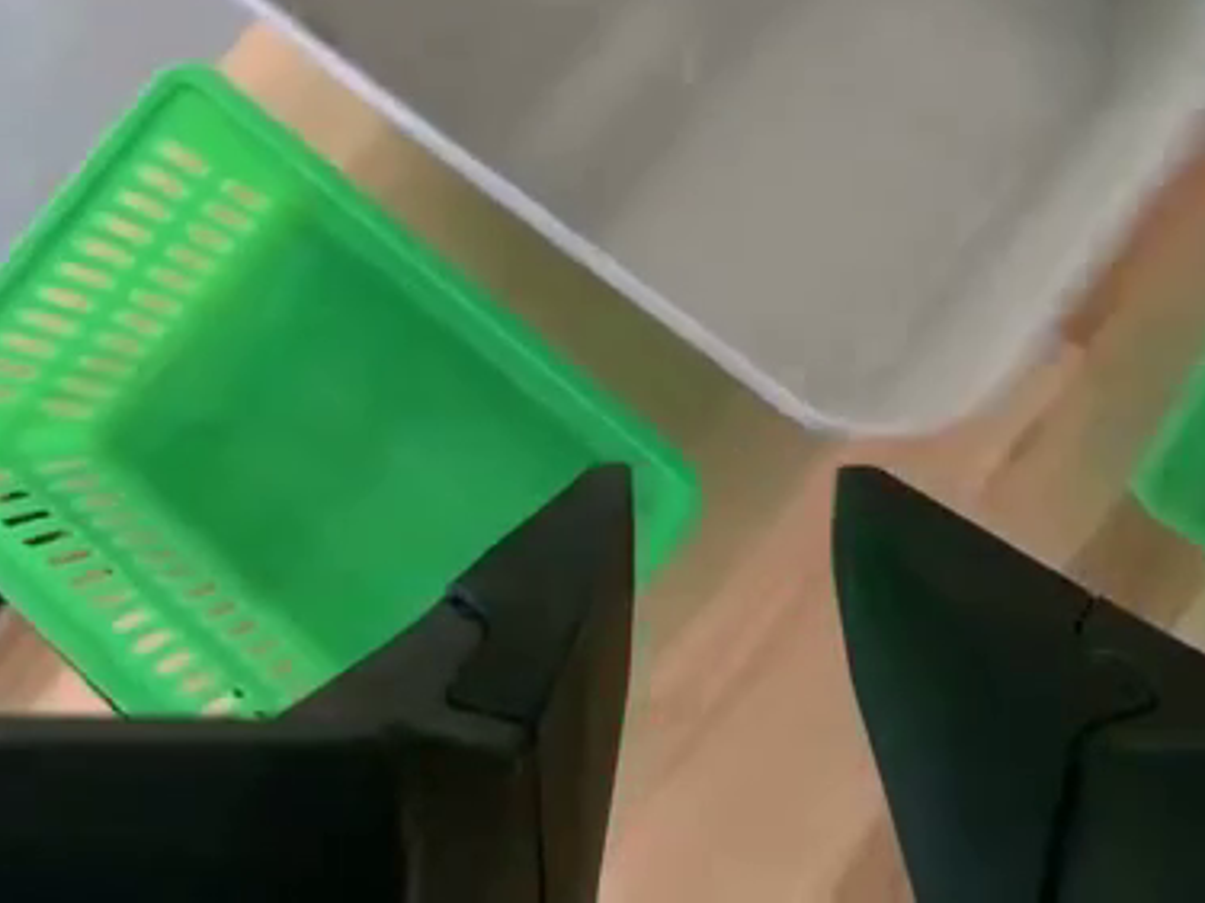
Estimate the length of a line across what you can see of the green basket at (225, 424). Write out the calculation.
Actual size ≈ 11.4 cm
Edges: (98, 686), (454, 270)
Size in pixels = √((454 − 98)² + (686 − 270)²) = 548 px
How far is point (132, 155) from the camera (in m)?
0.229
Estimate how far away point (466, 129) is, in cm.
27.5
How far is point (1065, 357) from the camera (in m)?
0.405
